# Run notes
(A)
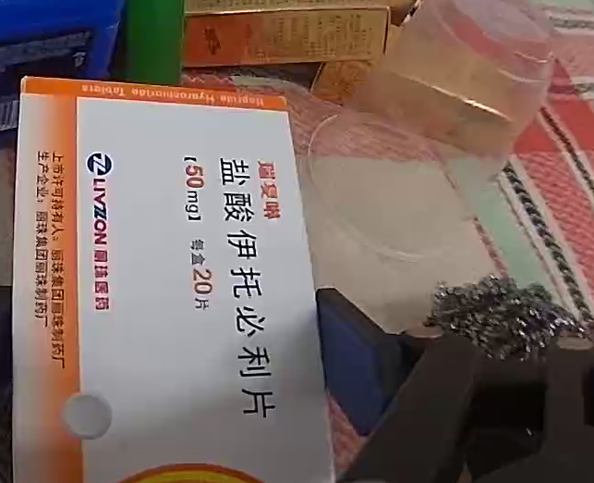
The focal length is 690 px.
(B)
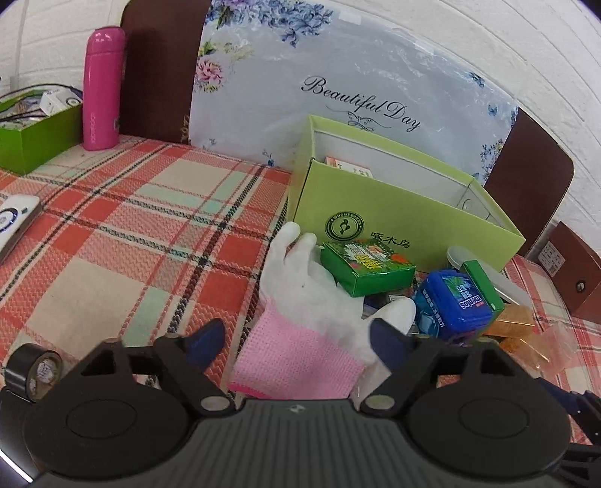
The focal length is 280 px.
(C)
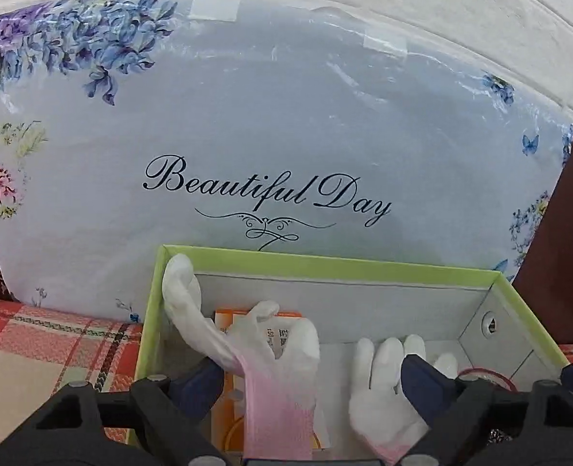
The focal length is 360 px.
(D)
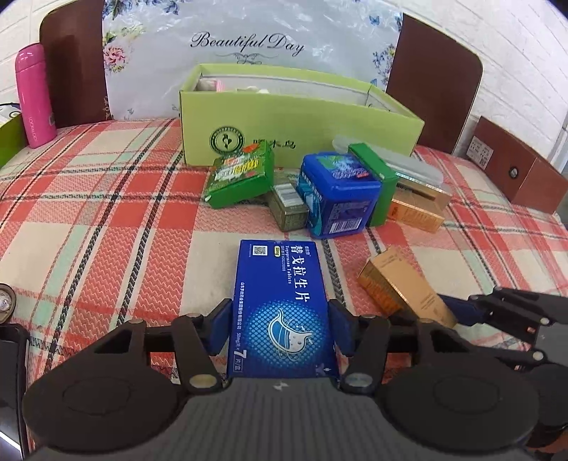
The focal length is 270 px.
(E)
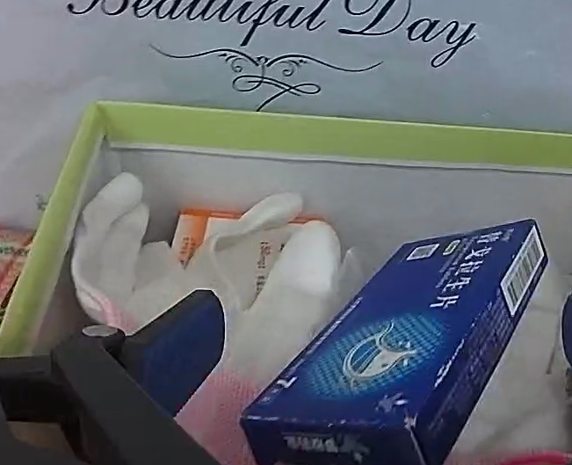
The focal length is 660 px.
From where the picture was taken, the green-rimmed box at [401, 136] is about 10.4 inches away.
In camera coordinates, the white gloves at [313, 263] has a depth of 9.6 inches.
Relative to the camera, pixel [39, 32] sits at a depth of 10.6 inches.
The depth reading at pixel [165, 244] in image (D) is 7.9 inches.
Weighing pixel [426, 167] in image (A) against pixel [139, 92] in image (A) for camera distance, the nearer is pixel [139, 92] in image (A).
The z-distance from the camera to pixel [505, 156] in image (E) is 10.6 inches.
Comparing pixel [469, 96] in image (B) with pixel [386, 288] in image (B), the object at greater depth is pixel [469, 96] in image (B).
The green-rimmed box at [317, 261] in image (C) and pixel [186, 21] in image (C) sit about 7.1 inches from each other.
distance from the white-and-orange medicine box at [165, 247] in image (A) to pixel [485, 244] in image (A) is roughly 5.8 inches
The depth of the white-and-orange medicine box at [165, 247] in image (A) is 5.3 inches.
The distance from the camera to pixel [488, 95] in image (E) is 10.6 inches.
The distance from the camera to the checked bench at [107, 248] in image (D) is 7.3 inches.
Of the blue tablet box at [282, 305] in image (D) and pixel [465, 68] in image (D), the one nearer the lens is the blue tablet box at [282, 305] in image (D).
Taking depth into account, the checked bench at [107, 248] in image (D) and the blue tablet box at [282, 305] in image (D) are 6.1 inches apart.
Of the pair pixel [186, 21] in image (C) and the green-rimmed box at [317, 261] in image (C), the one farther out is the green-rimmed box at [317, 261] in image (C).
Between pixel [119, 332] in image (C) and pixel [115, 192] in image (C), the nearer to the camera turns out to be pixel [115, 192] in image (C).
